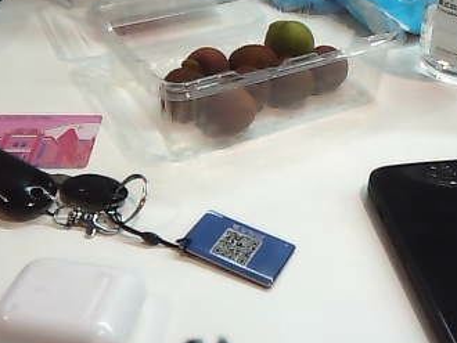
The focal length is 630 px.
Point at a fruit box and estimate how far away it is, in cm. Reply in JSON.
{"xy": [244, 57], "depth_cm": 41.7}
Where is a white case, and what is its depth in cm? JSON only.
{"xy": [65, 311], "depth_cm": 24.7}
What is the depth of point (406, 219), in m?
0.314
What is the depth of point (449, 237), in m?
0.305
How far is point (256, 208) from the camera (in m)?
0.332
